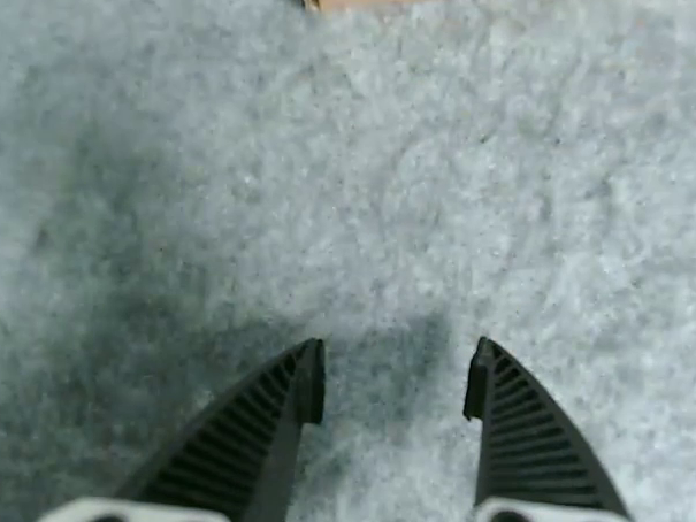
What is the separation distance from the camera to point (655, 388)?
0.419ft

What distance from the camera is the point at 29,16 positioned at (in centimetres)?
15.9

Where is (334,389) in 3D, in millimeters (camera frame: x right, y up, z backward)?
(-4, -33, -133)

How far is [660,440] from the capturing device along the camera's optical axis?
12.5 cm

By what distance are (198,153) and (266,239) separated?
3.2 centimetres

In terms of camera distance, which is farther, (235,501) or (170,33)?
(170,33)

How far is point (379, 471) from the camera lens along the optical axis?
129mm

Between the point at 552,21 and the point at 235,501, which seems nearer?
the point at 235,501

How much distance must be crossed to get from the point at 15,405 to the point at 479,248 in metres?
0.129

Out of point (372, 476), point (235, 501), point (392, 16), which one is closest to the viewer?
point (235, 501)

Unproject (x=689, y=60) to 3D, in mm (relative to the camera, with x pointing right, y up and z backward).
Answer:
(96, 56, -142)

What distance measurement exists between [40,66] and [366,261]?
11.3 cm

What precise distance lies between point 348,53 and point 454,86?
32mm

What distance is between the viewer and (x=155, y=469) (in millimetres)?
83

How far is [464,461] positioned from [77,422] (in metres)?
0.099

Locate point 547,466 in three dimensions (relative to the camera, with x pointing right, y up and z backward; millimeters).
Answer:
(32, -33, -84)

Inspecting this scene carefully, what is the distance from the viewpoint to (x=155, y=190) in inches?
5.74

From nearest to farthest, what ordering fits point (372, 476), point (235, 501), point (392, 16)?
1. point (235, 501)
2. point (372, 476)
3. point (392, 16)

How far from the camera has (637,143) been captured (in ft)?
0.456

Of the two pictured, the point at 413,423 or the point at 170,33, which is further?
the point at 170,33

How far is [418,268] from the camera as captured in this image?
0.137 meters

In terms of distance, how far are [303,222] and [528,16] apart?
0.288ft

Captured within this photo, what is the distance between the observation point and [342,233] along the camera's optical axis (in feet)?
0.459
